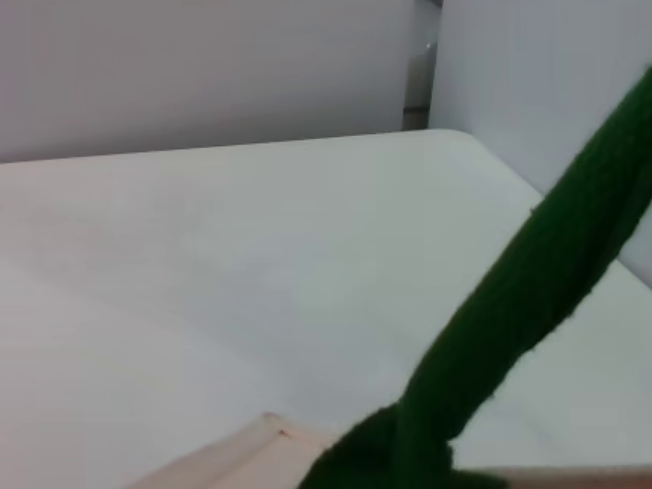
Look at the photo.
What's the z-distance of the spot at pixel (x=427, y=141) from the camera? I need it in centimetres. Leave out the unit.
76.5

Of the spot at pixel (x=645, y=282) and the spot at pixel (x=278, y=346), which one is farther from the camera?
spot at pixel (x=645, y=282)

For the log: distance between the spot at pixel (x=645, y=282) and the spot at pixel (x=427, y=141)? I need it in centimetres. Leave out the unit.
24.2

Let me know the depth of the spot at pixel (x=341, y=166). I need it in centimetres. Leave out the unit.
71.3

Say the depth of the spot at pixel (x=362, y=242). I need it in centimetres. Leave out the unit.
61.3

